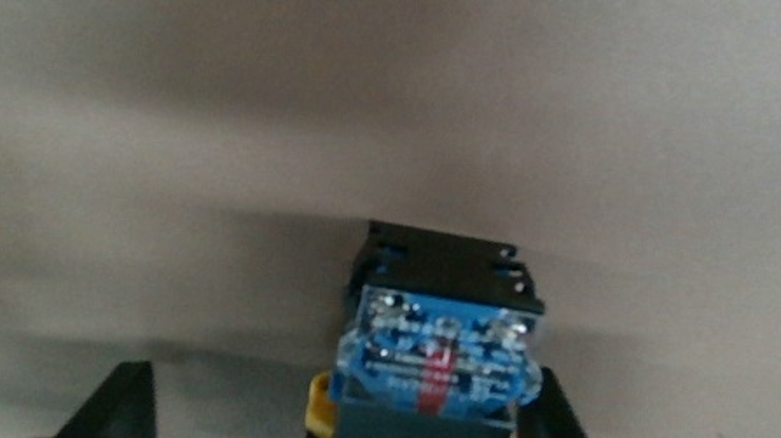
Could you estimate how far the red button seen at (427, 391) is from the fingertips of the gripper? About 5.0 centimeters.
